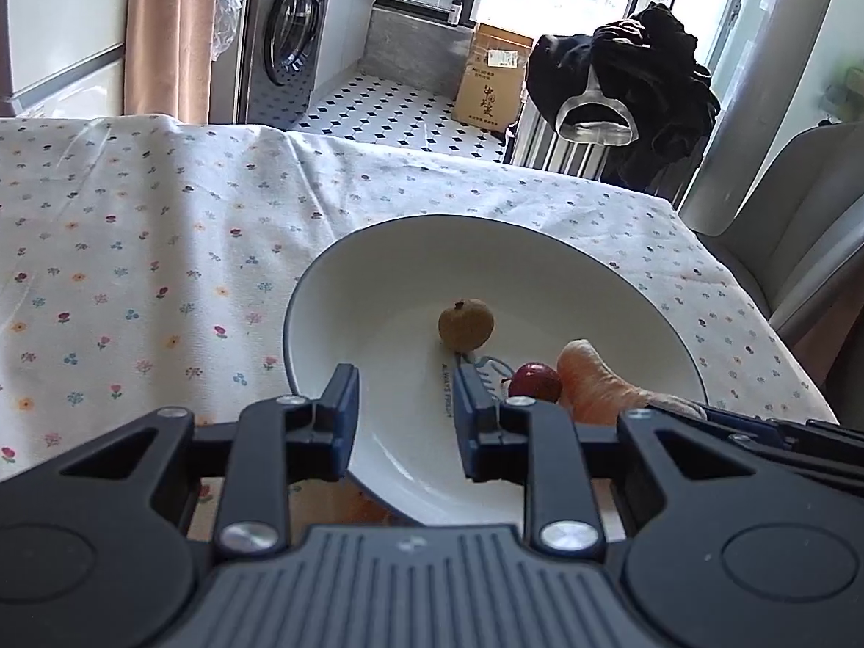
With respect to the white bowl @ x=368, y=302, what is the relative position of the brown kiwi @ x=466, y=326 along the camera's left/right, up/down and forward/back axes? Measure in inches. No need to be exact.
Answer: 2 inches to the right, 0 inches down, 0 inches back
Is the brown kiwi wider than a width of 0.64 inches? (yes/no)
Answer: yes
What horizontal direction, left or right, takes the white bowl @ x=368, y=302 to the red fruit @ x=539, y=381 in this picture?
Answer: right
